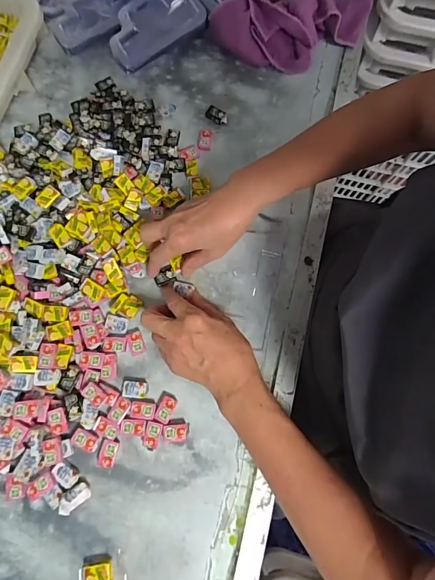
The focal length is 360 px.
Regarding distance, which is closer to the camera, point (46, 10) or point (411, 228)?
point (411, 228)

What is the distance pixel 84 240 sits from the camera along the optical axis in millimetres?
435

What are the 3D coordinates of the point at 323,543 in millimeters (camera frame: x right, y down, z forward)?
(83, 195, 310)

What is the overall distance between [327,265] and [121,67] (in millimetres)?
403

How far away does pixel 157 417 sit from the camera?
422 millimetres

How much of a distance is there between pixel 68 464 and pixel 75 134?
15.57 inches

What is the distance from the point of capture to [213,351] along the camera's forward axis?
37.1 centimetres

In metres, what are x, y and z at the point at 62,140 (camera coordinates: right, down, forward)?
(-0.203, -0.198, 0.456)

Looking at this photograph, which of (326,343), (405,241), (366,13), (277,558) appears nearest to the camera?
(405,241)

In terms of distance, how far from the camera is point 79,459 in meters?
0.42

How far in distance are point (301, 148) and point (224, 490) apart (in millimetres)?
372

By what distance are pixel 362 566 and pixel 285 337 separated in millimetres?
211

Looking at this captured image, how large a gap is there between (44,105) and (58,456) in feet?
1.48

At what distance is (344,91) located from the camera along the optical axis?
0.49 meters

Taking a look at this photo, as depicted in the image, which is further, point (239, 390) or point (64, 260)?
point (64, 260)

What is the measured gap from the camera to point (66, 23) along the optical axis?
486 mm

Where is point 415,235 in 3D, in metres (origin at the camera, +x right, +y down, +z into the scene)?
(0.150, -0.043, 0.271)

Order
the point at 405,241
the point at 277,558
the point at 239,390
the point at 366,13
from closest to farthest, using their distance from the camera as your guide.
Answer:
1. the point at 405,241
2. the point at 239,390
3. the point at 366,13
4. the point at 277,558

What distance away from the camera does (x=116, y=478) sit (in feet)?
1.38

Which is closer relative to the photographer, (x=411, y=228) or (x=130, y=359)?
(x=411, y=228)

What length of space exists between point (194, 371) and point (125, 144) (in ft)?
0.97

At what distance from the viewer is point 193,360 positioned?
0.38 metres

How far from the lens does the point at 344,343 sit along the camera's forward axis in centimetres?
29.3
